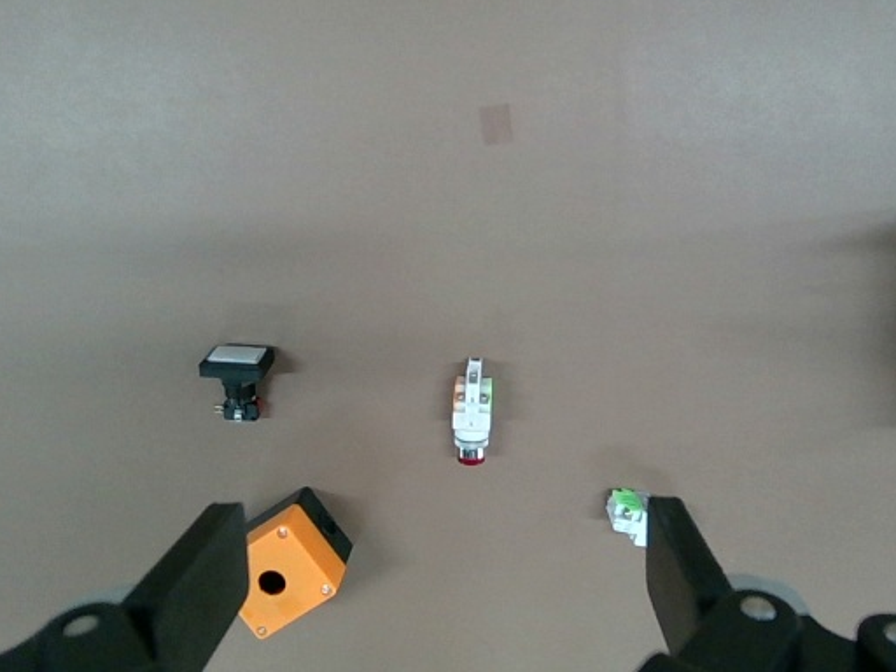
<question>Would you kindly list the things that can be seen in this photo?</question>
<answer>There are two black gripper fingers, an orange and black box with a round hole, a small black part with a pale rectangular top, a white part with a red end, and a partly hidden white and green part, all on a plain greyish-beige surface.</answer>
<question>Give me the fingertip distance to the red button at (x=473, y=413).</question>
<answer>Close to 14.6 in.</answer>
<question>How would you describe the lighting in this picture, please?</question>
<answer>Soft and fairly even, with faint shadows</answer>
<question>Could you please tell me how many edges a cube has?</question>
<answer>Twelve edges</answer>
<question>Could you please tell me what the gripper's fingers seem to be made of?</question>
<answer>Black plastic, it seems</answer>
